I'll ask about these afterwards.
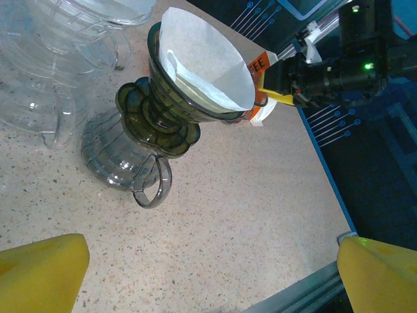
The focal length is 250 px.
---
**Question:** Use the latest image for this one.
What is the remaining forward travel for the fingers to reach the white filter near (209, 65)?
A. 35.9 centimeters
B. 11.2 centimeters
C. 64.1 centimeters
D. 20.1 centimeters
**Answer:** D

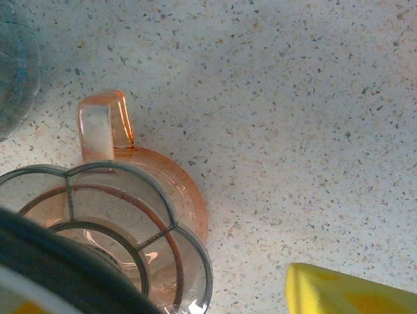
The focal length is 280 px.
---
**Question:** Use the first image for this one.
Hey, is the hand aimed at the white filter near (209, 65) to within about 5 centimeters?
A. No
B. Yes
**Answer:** B

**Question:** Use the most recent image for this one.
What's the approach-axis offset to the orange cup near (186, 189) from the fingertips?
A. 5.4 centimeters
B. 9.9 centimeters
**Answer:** B

